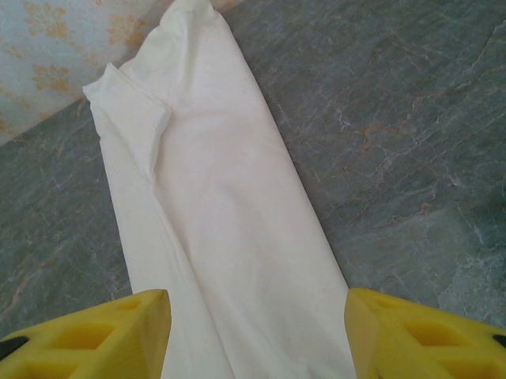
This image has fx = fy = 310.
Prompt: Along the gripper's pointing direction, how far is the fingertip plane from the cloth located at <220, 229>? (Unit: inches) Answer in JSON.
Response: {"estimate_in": 7.1}

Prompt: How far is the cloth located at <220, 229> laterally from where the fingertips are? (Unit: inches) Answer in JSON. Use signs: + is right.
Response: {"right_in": -1.4}

